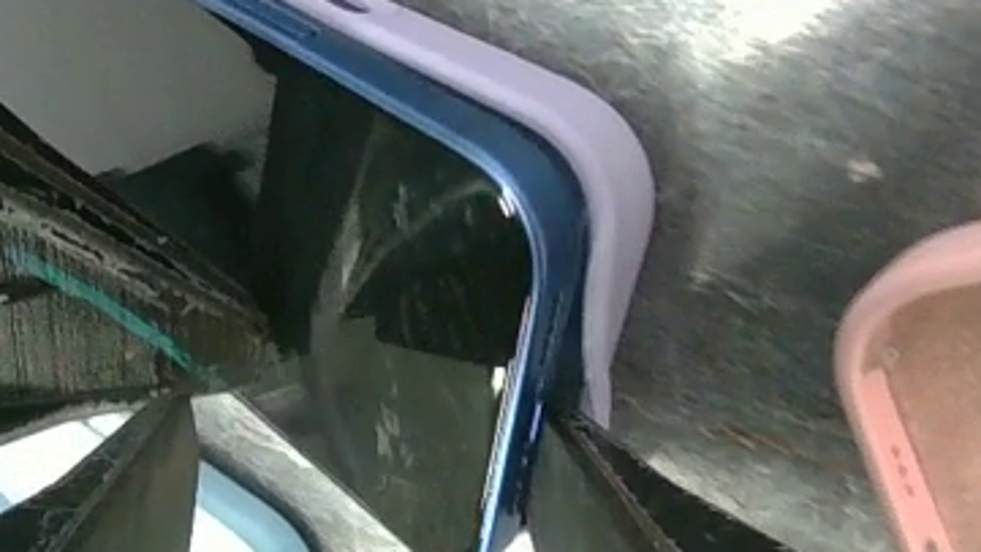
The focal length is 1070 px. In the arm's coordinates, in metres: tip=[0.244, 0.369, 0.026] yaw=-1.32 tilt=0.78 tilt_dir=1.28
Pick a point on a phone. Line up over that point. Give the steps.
Phone: at (406, 235)
Where the gripper would land: (380, 411)
Error right in the picture ≈ 0.006 m
Error up in the picture ≈ 0.031 m
Picture right, in the arm's axes = (cos(yaw), sin(yaw)) = (cos(-1.32), sin(-1.32)) = (0.248, -0.969)
Picture up, in the arm's axes = (-sin(yaw), cos(yaw)) = (0.969, 0.248)
Move = error right × picture right + error up × picture up = 0.006 × (0.248, -0.969) + 0.031 × (0.969, 0.248) = (0.032, 0.002) m
Target = tip + move = (0.244, 0.369) + (0.032, 0.002) = (0.276, 0.371) m
Length of the move = √(0.032² + 0.002²) = 0.032 m
Lined up to begin with (within 0.02 m)? 0.032 ≥ 0.02, so no
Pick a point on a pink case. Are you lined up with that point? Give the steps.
Pink case: at (569, 118)
Where the gripper would land: (380, 411)
Error right in the picture ≈ 0.022 m
Error up in the picture ≈ 0.047 m
Picture right, in the arm's axes = (cos(yaw), sin(yaw)) = (cos(-1.32), sin(-1.32)) = (0.248, -0.969)
Picture up, in the arm's axes = (-sin(yaw), cos(yaw)) = (0.969, 0.248)
Move = error right × picture right + error up × picture up = 0.022 × (0.248, -0.969) + 0.047 × (0.969, 0.248) = (0.051, -0.010) m
Target = tip + move = (0.244, 0.369) + (0.051, -0.010) = (0.295, 0.359) m
Length of the move = √(0.051² + (-0.010)²) = 0.052 m
Lined up (within 0.02 m)? 0.052 ≥ 0.02, so no
